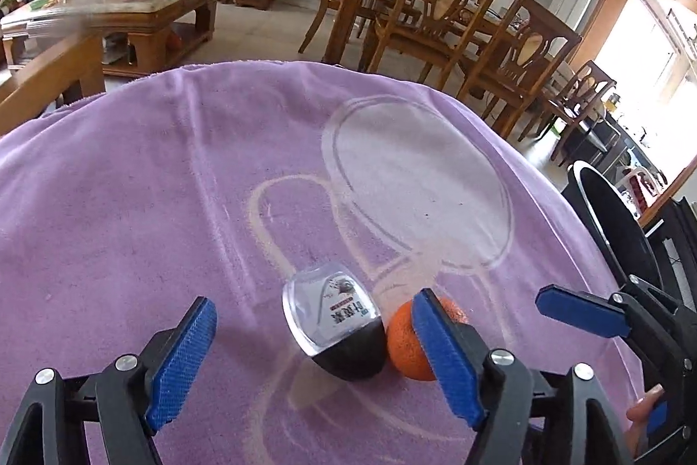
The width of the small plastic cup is 0.033 metres.
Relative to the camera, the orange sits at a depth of 0.107 metres.
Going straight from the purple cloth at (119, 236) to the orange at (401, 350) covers 0.132 metres.
